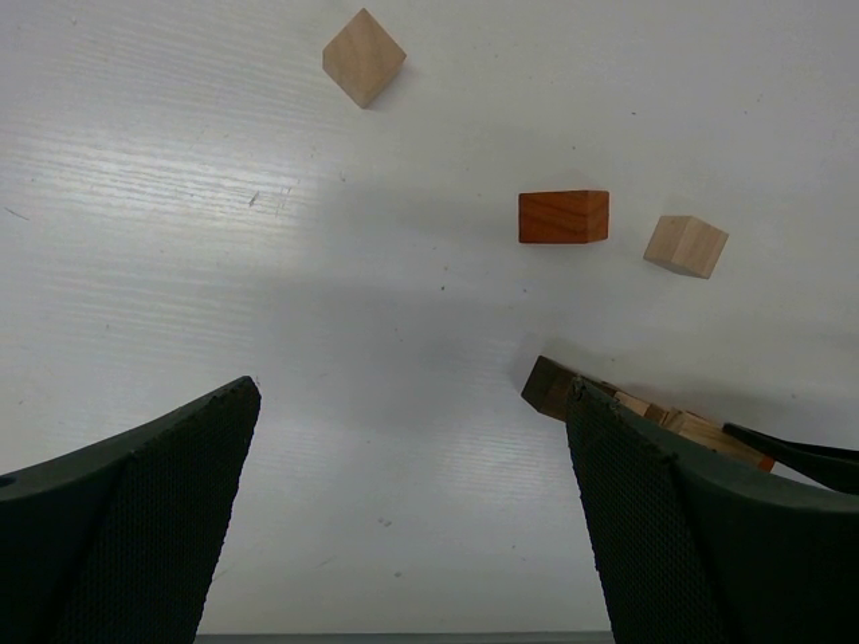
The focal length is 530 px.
To move the cube at pixel (687, 244) off the picture by the shortest route, should it be slid right or left?
Options: right | left
right

Hauling the cube at pixel (687, 244) over to the brown block at pixel (363, 59), which side of the cube at pixel (687, 244) is the trailing side, right or left?
Options: left | right
right

